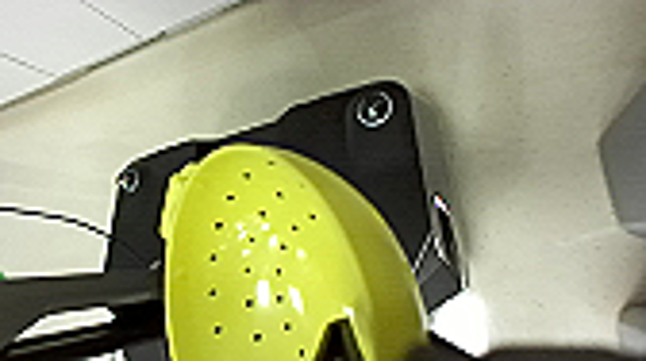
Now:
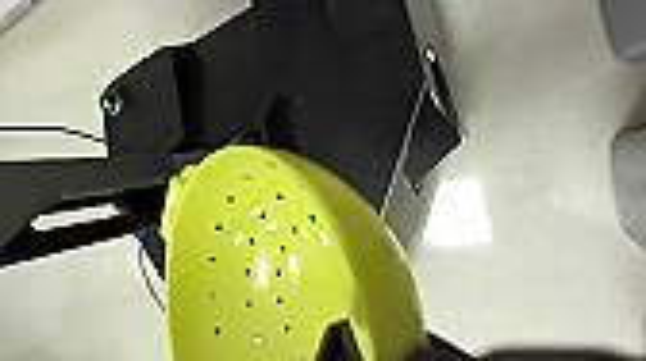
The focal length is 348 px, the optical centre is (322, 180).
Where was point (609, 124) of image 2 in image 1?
[616, 292]
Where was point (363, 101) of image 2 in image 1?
hidden
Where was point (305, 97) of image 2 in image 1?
hidden
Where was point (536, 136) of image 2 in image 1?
[540, 289]
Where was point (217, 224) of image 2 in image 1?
moved
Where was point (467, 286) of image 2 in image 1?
out of view
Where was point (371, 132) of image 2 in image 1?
hidden
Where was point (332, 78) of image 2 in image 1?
hidden
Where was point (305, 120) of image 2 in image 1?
hidden
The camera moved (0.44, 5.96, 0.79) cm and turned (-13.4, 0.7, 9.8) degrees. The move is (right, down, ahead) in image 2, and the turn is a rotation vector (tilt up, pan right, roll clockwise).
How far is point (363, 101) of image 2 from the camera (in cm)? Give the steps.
Same point in image 1: hidden, so can't triangulate
Depth by eye ≈ 45.8 cm
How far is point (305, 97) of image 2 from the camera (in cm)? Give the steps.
Same point in image 1: hidden, so can't triangulate
Depth by eye ≈ 49.6 cm
